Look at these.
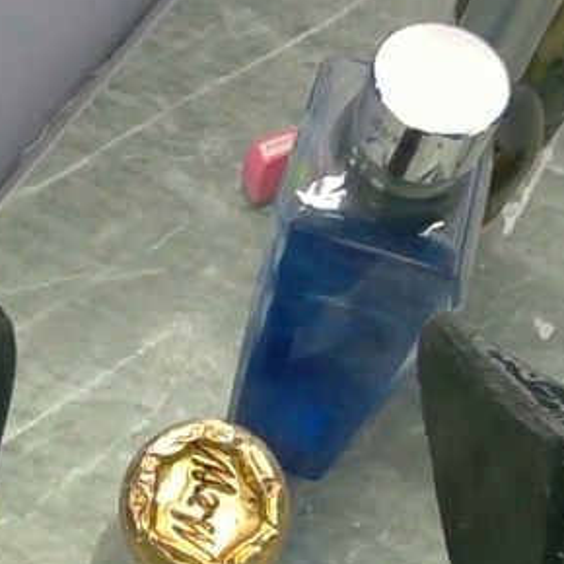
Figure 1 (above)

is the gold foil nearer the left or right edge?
left
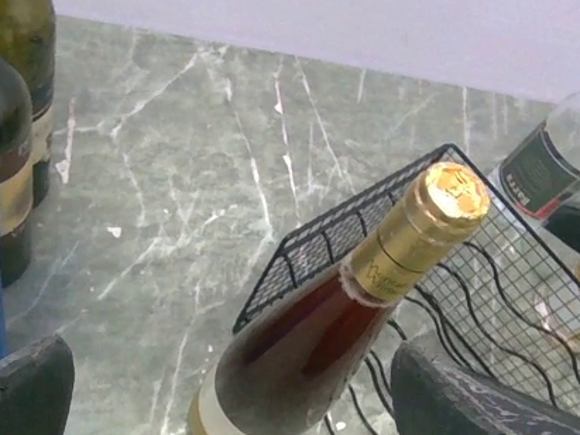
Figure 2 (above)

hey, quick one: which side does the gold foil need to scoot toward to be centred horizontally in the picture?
left
